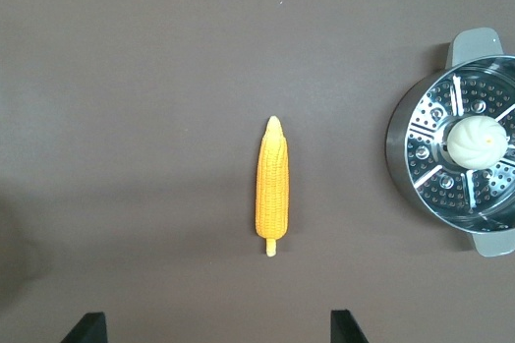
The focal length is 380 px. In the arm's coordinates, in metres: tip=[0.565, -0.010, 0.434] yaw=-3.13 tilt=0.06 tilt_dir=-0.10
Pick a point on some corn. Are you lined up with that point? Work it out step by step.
Corn: at (272, 177)
Spot straight below the gripper: (251, 186)
Error right in the picture ≈ 0.032 m
Error up in the picture ≈ 0.019 m
Picture right, in the arm's axes = (cos(yaw), sin(yaw)) = (cos(-3.13), sin(-3.13)) = (-1.000, -0.012)
Picture up, in the arm's axes = (-sin(yaw), cos(yaw)) = (0.012, -1.000)
Move = error right × picture right + error up × picture up = 0.032 × (-1.000, -0.012) + 0.019 × (0.012, -1.000) = (-0.032, -0.019) m
Target = tip + move = (0.565, -0.010) + (-0.032, -0.019) = (0.533, -0.029) m
Length of the move = √((-0.032)² + (-0.019)²) = 0.037 m
Lined up (within 0.02 m)? 0.037 ≥ 0.02, so no
